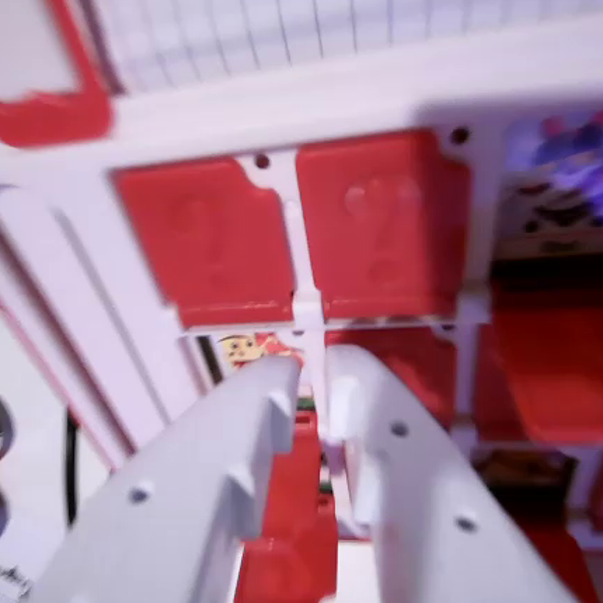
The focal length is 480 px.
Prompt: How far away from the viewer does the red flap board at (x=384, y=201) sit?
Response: 8.3 centimetres

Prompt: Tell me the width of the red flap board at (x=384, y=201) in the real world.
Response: 2.7 centimetres

